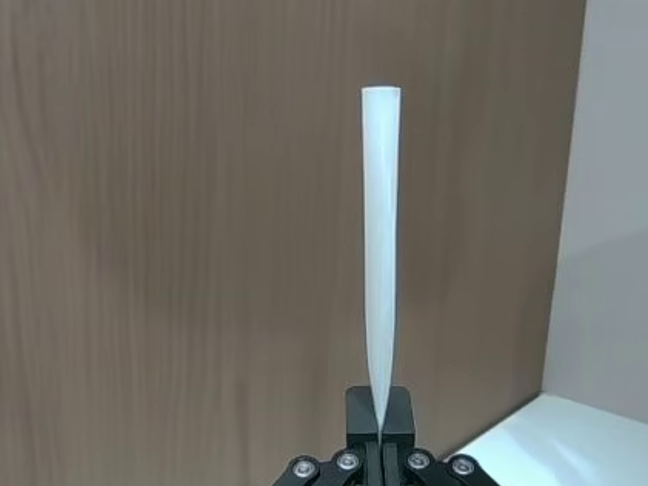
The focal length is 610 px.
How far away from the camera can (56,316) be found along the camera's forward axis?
290 millimetres

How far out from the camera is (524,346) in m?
0.747

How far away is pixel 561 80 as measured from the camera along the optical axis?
0.692 metres

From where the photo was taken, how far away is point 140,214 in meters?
0.316

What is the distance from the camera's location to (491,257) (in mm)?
633

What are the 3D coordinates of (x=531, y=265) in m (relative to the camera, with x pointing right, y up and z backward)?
(0.251, -0.027, -0.719)

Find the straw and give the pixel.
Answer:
(382, 240)

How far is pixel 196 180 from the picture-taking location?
33.9cm

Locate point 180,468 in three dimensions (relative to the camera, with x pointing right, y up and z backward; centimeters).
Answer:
(-8.6, -13.6, -36.4)

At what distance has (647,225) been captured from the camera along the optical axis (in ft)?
2.307

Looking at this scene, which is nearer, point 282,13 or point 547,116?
point 282,13

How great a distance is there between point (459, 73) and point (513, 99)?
0.113 metres

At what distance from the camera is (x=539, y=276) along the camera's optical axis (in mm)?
742

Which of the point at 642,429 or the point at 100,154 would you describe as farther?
the point at 642,429

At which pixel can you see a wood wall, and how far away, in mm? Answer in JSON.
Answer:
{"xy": [96, 208], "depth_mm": 298}

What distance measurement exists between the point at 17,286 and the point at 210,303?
110 mm

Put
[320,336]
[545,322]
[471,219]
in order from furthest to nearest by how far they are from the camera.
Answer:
[545,322]
[471,219]
[320,336]

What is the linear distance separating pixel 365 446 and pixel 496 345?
568mm

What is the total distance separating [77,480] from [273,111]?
23.3cm
